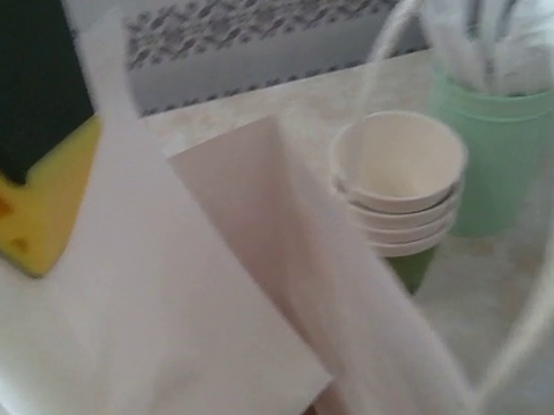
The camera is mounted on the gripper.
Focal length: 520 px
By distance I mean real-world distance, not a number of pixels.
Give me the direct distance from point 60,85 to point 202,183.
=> 12.1 cm
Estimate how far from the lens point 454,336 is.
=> 42.8 cm
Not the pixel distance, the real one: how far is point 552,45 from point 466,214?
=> 17.6 cm
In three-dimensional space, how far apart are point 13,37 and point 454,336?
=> 40.5 cm
